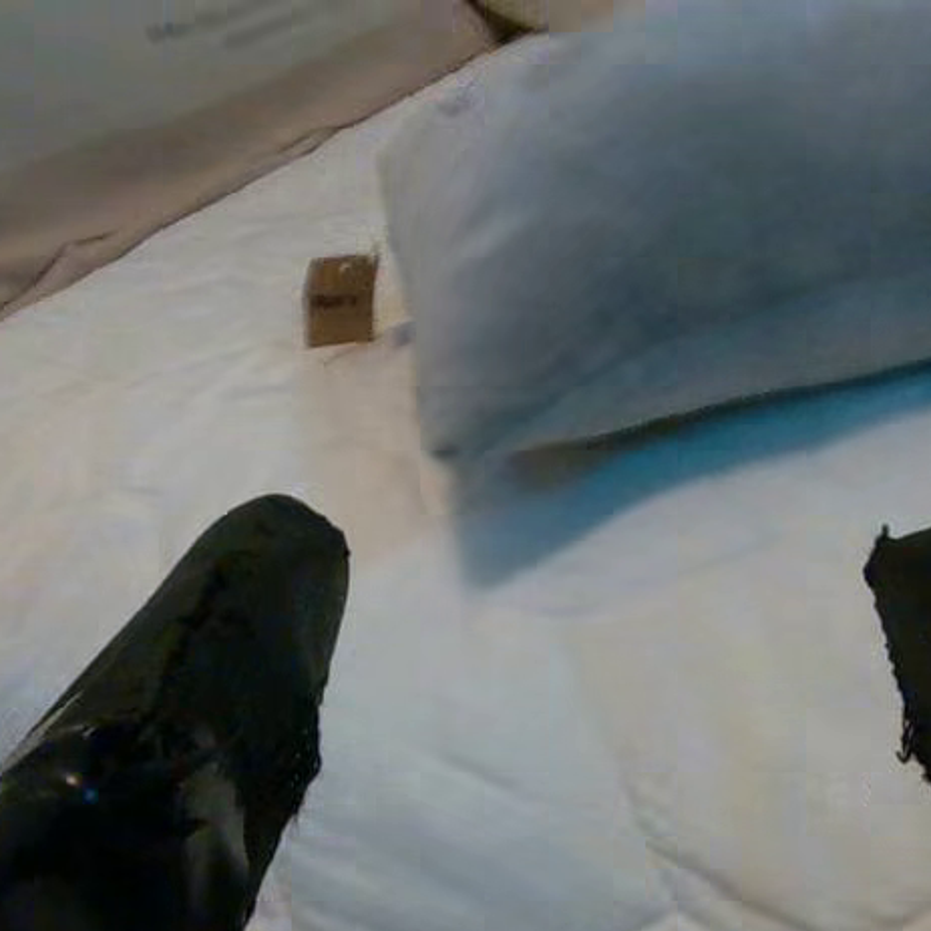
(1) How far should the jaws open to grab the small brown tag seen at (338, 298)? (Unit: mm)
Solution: Approximately 36 millimeters.
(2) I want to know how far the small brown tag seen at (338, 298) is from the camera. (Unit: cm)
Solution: Its depth is about 43.5 centimeters.
